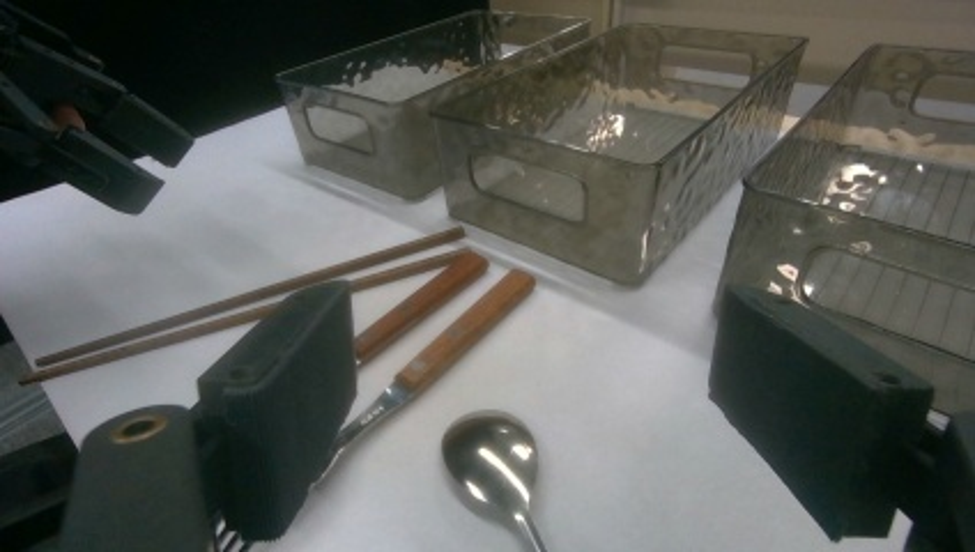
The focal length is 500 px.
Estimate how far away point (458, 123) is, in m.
0.30
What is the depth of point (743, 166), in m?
0.36
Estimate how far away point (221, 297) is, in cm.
30.8
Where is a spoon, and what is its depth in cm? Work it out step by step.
Location: (488, 442)
Edges: (459, 485), (534, 480)
Size in the image = sqrt((534 - 459)**2 + (485 - 480)**2) = 75 px
True size ~ 3.0 cm
Distance from the camera = focal length * true size / size in the image = 500 * 3.0 / 75 = 20.0 cm
